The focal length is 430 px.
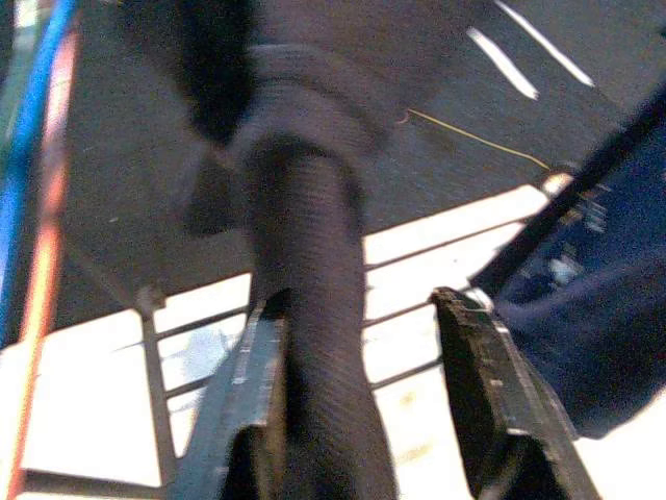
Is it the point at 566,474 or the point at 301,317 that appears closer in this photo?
the point at 566,474

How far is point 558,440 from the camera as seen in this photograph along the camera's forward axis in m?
0.06

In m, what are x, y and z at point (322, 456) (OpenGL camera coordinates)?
(-0.003, -0.039, -0.080)

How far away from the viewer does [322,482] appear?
0.08 m

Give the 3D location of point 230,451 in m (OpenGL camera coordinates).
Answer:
(-0.016, -0.030, -0.062)

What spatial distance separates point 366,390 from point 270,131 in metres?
0.05

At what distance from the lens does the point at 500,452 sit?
0.07 metres

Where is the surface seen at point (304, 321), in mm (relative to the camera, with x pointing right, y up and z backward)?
(-7, -15, -91)

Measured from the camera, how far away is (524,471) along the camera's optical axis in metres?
0.07

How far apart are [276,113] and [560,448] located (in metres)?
0.07

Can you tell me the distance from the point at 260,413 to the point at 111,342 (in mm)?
868

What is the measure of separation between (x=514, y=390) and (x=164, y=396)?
81.8cm

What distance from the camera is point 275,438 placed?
0.07 metres

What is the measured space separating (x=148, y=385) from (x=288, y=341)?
2.627ft

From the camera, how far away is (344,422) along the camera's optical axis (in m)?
0.08

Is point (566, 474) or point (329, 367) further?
point (329, 367)

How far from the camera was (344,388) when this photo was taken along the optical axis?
8.4 centimetres

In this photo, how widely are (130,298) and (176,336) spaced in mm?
129

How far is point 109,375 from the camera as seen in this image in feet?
2.58

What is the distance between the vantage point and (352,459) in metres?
0.08
